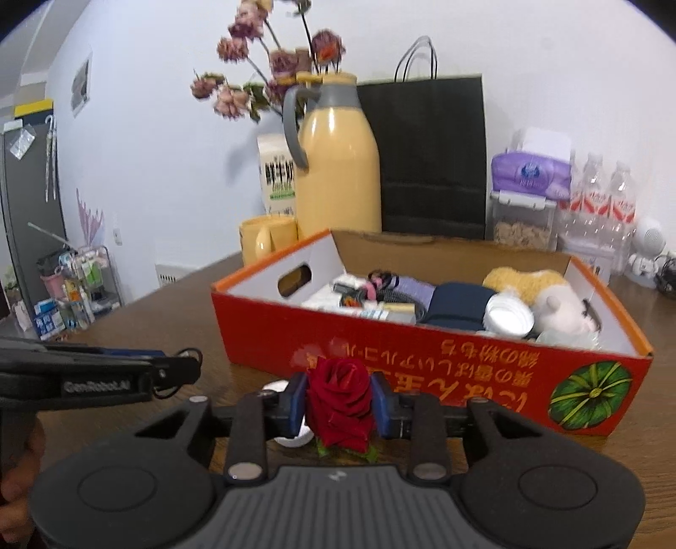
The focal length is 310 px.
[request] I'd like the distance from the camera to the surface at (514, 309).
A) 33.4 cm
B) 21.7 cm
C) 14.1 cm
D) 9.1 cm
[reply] B) 21.7 cm
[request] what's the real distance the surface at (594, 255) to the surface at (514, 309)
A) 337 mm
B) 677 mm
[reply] A) 337 mm
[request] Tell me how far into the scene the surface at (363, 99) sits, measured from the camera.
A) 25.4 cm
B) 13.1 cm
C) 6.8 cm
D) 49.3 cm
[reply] D) 49.3 cm
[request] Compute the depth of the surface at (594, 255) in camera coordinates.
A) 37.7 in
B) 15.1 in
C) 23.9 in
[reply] B) 15.1 in
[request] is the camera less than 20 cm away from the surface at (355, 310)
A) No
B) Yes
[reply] A) No
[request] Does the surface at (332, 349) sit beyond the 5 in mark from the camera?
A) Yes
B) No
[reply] A) Yes
